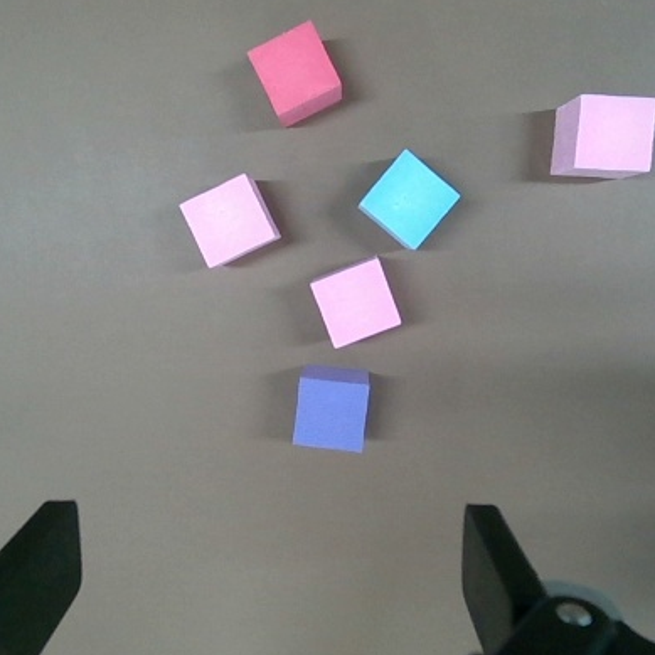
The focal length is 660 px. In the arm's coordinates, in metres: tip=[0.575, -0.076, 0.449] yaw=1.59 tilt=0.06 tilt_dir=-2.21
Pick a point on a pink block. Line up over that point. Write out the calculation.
Pink block: pixel (300, 81)
Spot straight below the gripper: (326, 337)
Offset right in the image ≈ -0.015 m
Offset up in the image ≈ 0.221 m
Image right, in the arm's axes = (cos(yaw), sin(yaw)) = (cos(1.59), sin(1.59)) = (-0.019, 1.000)
Image up, in the arm's axes = (-sin(yaw), cos(yaw)) = (-1.000, -0.019)
Move = offset right × image right + offset up × image up = -0.015 × (-0.019, 1.000) + 0.221 × (-1.000, -0.019) = (-0.221, -0.019) m
Goal = tip + move = (0.575, -0.076) + (-0.221, -0.019) = (0.354, -0.095) m
Distance to move = √((-0.221)² + (-0.019)²) = 0.222 m
Lined up to begin with (within 0.02 m)? 0.222 ≥ 0.02, so no
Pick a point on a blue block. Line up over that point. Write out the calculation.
Blue block: pixel (410, 199)
Spot straight below the gripper: (326, 337)
Offset right in the image ≈ 0.074 m
Offset up in the image ≈ 0.122 m
Image right, in the arm's axes = (cos(yaw), sin(yaw)) = (cos(1.59), sin(1.59)) = (-0.019, 1.000)
Image up, in the arm's axes = (-sin(yaw), cos(yaw)) = (-1.000, -0.019)
Move = offset right × image right + offset up × image up = 0.074 × (-0.019, 1.000) + 0.122 × (-1.000, -0.019) = (-0.123, 0.072) m
Goal = tip + move = (0.575, -0.076) + (-0.123, 0.072) = (0.452, -0.004) m
Distance to move = √((-0.123)² + 0.072²) = 0.143 m
Lined up to begin with (within 0.02 m)? 0.143 ≥ 0.02, so no
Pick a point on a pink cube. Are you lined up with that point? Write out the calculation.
Pink cube: pixel (229, 221)
Spot straight below the gripper: (326, 337)
Offset right in the image ≈ -0.078 m
Offset up in the image ≈ 0.108 m
Image right, in the arm's axes = (cos(yaw), sin(yaw)) = (cos(1.59), sin(1.59)) = (-0.019, 1.000)
Image up, in the arm's axes = (-sin(yaw), cos(yaw)) = (-1.000, -0.019)
Move = offset right × image right + offset up × image up = -0.078 × (-0.019, 1.000) + 0.108 × (-1.000, -0.019) = (-0.107, -0.080) m
Goal = tip + move = (0.575, -0.076) + (-0.107, -0.080) = (0.468, -0.156) m
Distance to move = √((-0.107)² + (-0.080)²) = 0.134 m
Lined up (within 0.02 m)? 0.134 ≥ 0.02, so no
